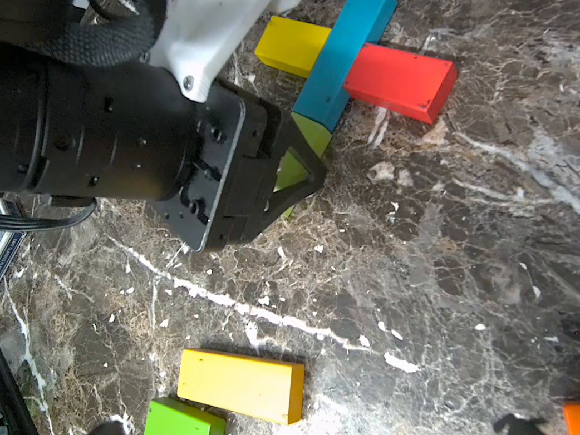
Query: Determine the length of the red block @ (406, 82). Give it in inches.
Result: 2.4
